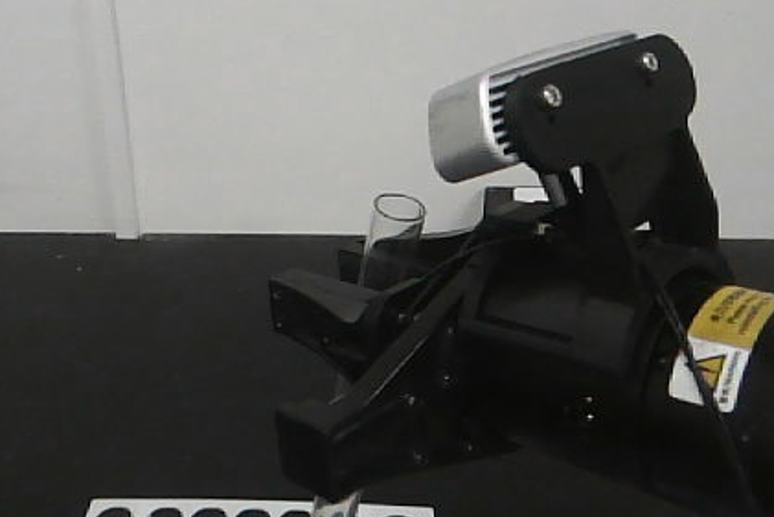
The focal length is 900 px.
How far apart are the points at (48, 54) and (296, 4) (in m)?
0.279
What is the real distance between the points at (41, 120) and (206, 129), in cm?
18.6
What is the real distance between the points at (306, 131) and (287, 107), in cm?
3.5
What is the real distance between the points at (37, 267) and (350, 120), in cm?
39.8
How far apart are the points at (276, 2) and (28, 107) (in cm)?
30.7
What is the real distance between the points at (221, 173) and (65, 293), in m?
0.218
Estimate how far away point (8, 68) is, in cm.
100.1
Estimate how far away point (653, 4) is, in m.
0.966
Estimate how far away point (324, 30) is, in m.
0.974
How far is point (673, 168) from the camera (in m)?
0.243
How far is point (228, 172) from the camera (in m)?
1.044
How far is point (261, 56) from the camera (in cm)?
98.7
